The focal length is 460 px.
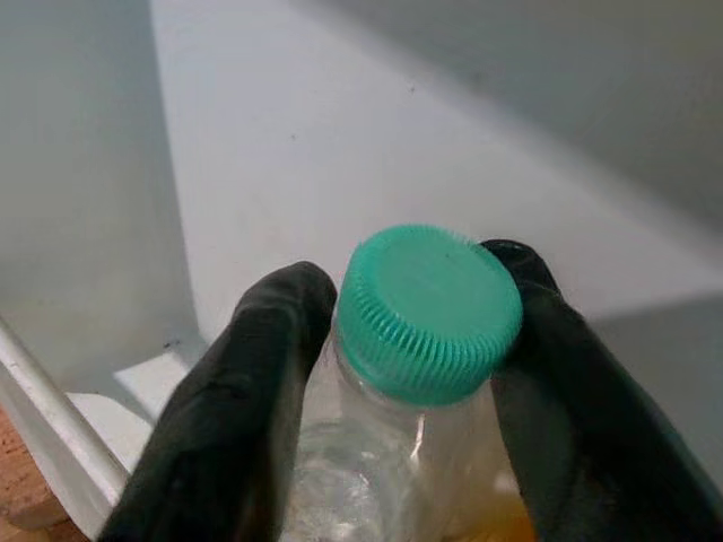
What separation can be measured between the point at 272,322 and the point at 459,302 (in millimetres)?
31

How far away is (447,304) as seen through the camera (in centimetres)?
7.6

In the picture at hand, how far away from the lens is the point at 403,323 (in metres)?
0.072

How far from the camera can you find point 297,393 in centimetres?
7.2

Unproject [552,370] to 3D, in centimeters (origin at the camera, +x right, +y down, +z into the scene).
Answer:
(2.9, 1.5, 6.8)

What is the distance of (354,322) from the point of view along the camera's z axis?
0.252 ft

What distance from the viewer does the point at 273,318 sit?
0.073 m

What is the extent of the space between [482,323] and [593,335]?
0.059ft

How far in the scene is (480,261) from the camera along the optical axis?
84 millimetres

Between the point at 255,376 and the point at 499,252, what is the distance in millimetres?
55

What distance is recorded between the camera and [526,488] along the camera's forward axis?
2.90 inches

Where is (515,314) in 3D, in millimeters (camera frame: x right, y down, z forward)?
(27, 8, 77)

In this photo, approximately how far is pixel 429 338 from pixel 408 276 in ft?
0.040

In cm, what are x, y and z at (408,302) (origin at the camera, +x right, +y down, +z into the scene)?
(0.8, 0.6, 7.5)

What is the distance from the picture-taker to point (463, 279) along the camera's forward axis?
80 mm

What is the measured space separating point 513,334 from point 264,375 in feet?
0.135

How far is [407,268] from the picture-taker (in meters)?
0.080
